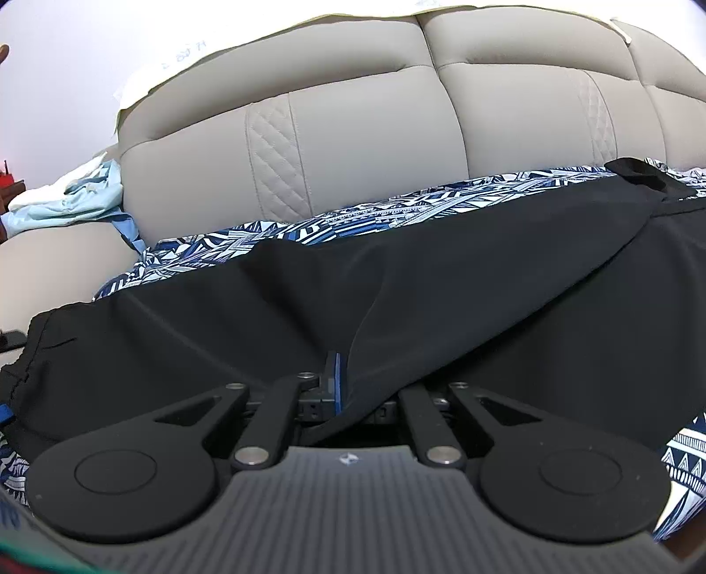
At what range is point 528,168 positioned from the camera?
52.8cm

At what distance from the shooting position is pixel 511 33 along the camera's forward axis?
48.0cm

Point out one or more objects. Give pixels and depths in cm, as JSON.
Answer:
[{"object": "beige sofa backrest", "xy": [375, 124], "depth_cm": 50.8}]

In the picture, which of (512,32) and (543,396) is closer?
(543,396)

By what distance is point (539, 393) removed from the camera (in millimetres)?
118

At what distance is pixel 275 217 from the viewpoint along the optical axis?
1.753 ft

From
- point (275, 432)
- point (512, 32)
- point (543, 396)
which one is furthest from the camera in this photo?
point (512, 32)

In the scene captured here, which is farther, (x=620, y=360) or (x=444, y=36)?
(x=444, y=36)

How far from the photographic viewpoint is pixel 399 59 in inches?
20.36

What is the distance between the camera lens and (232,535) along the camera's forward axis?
1.37 inches

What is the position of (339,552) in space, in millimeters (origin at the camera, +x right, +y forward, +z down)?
(-1, 34, 37)

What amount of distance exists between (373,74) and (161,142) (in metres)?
0.43

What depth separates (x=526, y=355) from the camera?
0.13 metres

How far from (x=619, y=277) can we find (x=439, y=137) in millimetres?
445

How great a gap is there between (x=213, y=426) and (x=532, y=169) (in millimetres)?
643

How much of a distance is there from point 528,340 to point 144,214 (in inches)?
25.27

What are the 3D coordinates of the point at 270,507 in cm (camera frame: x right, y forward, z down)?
(-1.3, 4.2, 3.6)

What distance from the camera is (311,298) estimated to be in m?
0.18
